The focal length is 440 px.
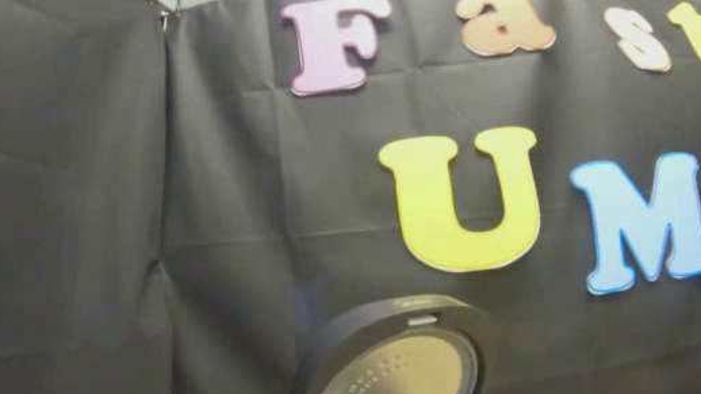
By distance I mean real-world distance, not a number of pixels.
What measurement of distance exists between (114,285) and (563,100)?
113.4 centimetres

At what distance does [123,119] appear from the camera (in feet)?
3.076

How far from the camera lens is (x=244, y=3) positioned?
1186 millimetres

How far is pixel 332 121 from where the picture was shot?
101.0 centimetres

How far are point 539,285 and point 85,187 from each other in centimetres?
98.4

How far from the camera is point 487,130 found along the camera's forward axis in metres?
0.929

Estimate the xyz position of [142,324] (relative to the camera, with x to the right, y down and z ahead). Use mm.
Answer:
(-441, 314, 815)

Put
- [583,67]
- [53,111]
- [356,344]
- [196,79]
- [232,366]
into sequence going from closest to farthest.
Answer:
[356,344], [53,111], [232,366], [583,67], [196,79]

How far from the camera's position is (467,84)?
0.997 meters

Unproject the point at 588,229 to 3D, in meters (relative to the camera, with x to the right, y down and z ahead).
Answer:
(0.535, 0.068, 0.855)

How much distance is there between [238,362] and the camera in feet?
2.800

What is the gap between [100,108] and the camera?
0.873 metres

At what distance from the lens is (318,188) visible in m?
0.955

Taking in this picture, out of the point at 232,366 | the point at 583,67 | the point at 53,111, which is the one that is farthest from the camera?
the point at 583,67

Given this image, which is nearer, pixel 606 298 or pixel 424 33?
pixel 606 298

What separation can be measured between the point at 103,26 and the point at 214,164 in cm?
55.0

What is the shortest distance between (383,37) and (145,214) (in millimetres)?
799

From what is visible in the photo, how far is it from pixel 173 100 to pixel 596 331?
123.0 cm

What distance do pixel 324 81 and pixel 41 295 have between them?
2.768 ft

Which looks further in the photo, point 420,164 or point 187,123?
point 187,123

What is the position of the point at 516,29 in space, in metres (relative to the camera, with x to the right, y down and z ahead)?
(0.466, -0.504, 1.022)

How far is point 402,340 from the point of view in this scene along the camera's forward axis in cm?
39.6

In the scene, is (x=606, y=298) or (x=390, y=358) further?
(x=606, y=298)
